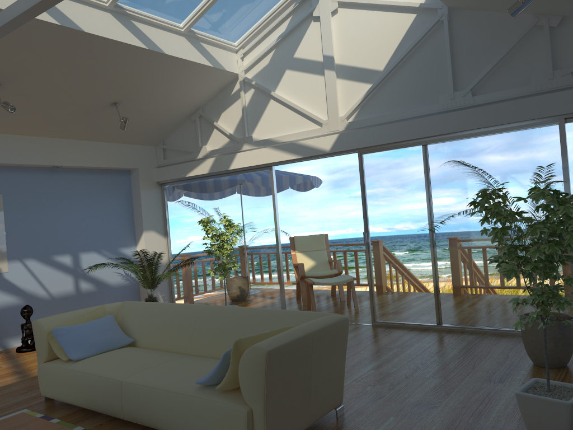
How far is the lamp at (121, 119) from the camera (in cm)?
617.3
